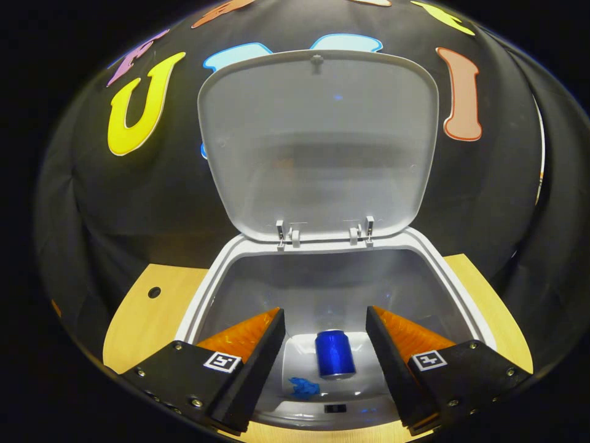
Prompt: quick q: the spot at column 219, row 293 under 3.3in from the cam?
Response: No

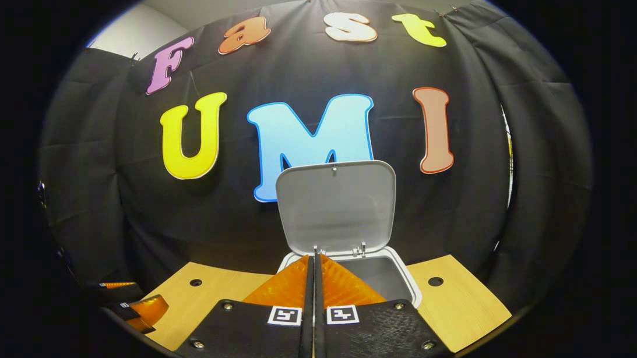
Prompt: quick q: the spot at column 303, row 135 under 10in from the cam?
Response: No

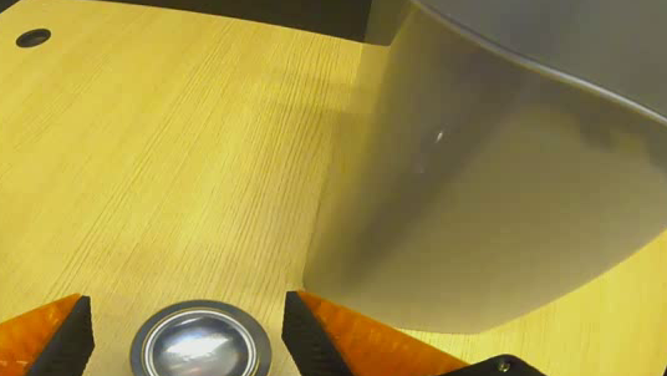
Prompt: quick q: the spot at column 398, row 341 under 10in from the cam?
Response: Yes

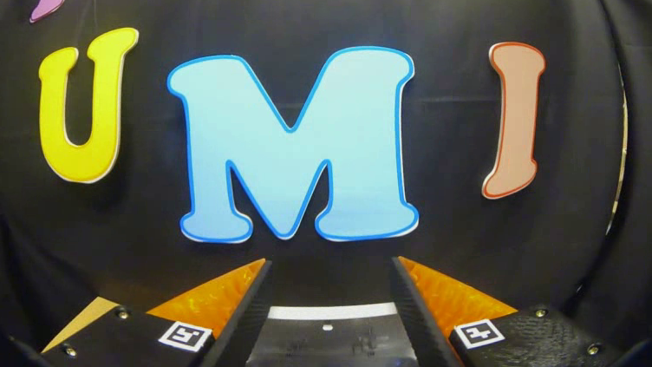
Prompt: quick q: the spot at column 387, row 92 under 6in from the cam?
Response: No

